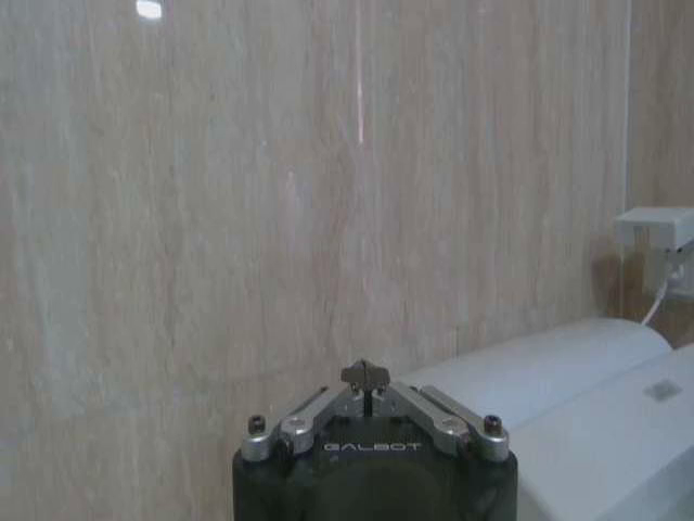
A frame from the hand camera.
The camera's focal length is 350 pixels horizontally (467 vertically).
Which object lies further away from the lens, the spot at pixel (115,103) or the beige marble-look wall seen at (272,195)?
The beige marble-look wall seen at (272,195).
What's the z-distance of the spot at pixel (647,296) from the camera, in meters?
0.723 m.
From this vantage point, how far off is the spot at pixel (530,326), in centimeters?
61.3 cm.
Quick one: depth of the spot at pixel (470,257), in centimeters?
53.7 cm.
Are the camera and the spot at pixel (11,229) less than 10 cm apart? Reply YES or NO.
NO.
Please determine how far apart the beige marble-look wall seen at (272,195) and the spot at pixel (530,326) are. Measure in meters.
0.481 m.
